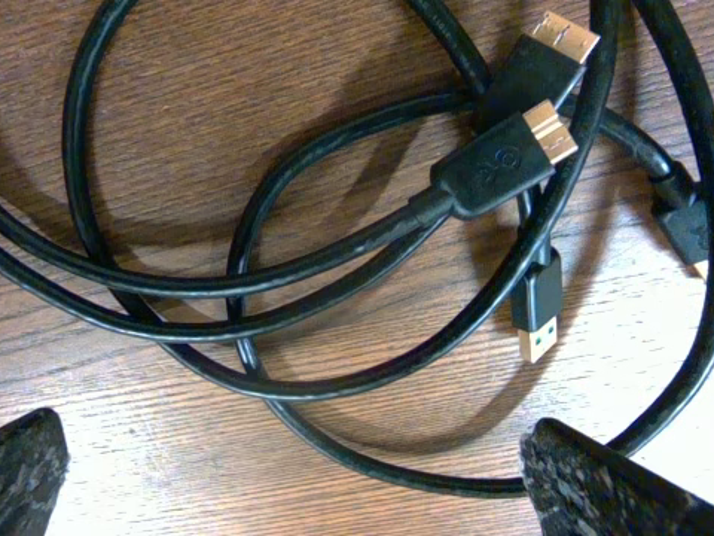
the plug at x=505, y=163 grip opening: 1.4 centimeters
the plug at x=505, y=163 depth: 10.0 centimeters
